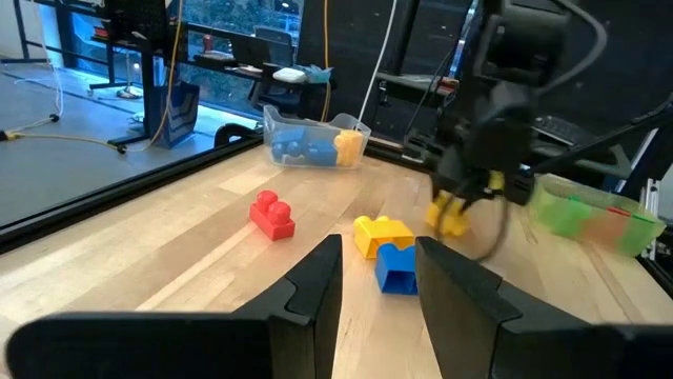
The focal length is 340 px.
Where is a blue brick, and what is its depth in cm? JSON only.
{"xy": [395, 262], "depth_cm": 36.7}
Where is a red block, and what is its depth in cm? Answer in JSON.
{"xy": [269, 211], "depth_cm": 41.9}
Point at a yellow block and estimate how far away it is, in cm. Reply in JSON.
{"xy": [386, 231], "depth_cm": 42.1}
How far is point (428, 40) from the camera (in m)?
2.72
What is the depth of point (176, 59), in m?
2.21
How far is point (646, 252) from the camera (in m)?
0.58
